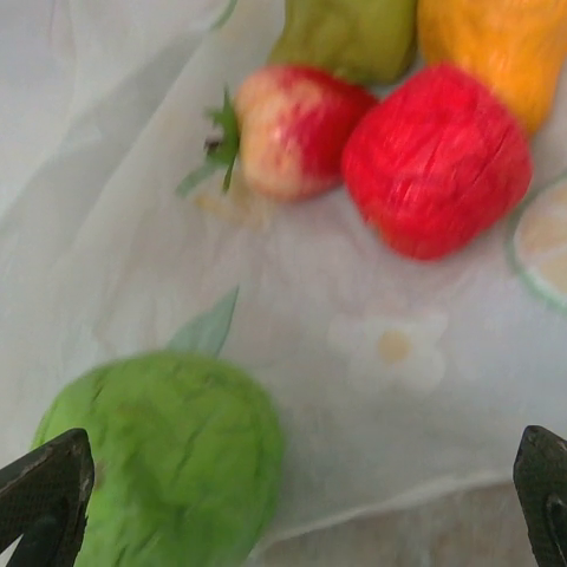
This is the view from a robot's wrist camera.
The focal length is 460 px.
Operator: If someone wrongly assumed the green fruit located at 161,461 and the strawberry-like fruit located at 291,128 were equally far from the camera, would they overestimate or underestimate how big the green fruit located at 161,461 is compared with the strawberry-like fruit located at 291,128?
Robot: Overestimate.
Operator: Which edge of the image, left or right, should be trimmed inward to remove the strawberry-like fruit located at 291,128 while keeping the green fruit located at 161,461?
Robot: Right.
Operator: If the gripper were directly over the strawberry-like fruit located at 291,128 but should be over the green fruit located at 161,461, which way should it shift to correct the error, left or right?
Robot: Left.
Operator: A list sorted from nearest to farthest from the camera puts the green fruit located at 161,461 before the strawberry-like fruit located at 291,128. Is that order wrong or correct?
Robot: Correct.
